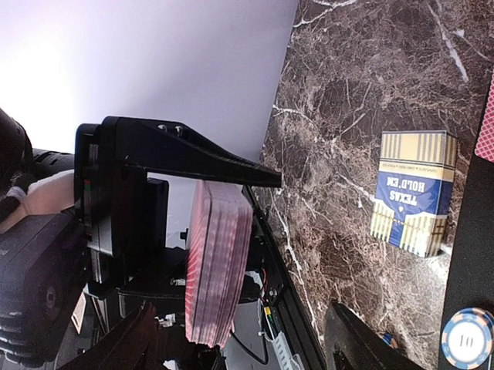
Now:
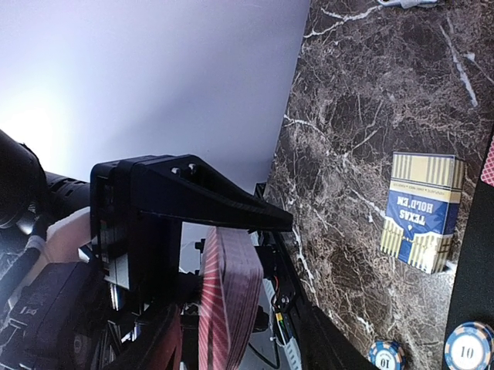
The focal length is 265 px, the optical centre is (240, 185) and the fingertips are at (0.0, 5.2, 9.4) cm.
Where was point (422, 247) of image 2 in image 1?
[414, 228]
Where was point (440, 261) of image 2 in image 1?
[434, 244]
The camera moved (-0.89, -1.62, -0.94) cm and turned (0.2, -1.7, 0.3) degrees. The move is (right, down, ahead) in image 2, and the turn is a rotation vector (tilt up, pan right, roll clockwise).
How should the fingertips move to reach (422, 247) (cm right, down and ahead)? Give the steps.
Match in image 1: (414, 228)
Lens distortion: too large to triangulate
Estimated depth ≈ 16.7 cm
Right of the camera ≈ 14.1 cm
Down from the camera ≈ 4.8 cm
Offset = (right, down, depth) − fingertips = (14.1, 4.8, 16.7) − (0.0, 5.2, 9.4) = (14.1, -0.4, 7.3) cm
Is that point where the fingertips would close? no
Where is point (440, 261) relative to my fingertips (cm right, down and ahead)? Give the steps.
Match in image 1: (434, 244)
Lens distortion: too large to triangulate
Estimated depth ≈ 15.5 cm
Right of the camera ≈ 15.2 cm
Down from the camera ≈ 5.8 cm
Offset = (right, down, depth) − fingertips = (15.2, 5.8, 15.5) − (0.0, 5.2, 9.4) = (15.2, 0.6, 6.1) cm
Is that point where the fingertips would close? no
